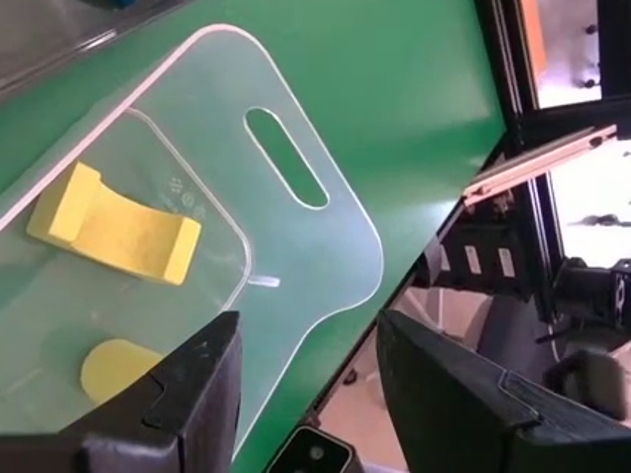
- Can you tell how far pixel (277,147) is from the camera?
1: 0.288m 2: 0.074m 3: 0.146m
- 1
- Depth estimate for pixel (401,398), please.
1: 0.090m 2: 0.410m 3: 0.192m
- 1
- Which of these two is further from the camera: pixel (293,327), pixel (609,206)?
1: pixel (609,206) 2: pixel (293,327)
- 1
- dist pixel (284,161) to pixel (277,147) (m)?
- 0.010m
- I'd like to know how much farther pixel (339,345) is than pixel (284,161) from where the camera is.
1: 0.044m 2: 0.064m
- 1
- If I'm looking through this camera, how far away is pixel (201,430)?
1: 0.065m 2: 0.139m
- 1
